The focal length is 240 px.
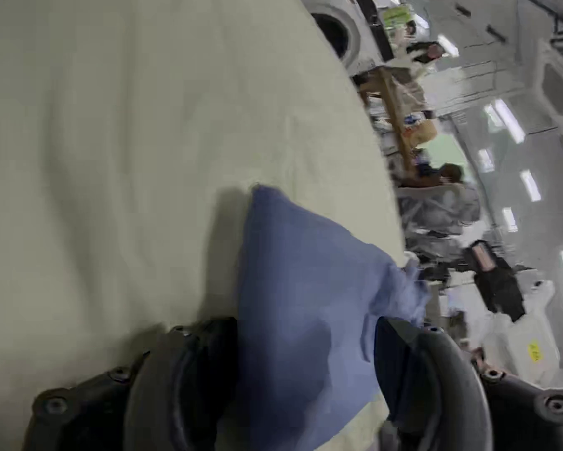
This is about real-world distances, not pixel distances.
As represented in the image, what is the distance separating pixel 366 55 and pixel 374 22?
206 mm

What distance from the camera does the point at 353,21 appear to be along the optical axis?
84.8 centimetres

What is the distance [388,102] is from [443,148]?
4536 mm

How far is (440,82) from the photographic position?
475.7 cm

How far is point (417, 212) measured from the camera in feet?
4.994

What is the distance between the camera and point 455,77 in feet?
14.683

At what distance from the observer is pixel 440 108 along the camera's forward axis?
523.7cm

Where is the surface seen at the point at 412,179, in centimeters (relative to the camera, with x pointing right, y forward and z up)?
(96.0, 154.5, 33.4)

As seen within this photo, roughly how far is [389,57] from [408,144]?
0.756 m

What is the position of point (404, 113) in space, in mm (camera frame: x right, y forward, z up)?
(853, 1388, 787)

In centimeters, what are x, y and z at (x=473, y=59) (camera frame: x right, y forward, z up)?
(535.7, 409.3, 470.5)

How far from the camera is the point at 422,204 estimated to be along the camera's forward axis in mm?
1482

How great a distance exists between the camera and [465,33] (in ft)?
13.256

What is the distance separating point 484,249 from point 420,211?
1480mm

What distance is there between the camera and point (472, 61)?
4.126 meters

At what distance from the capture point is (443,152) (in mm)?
4437
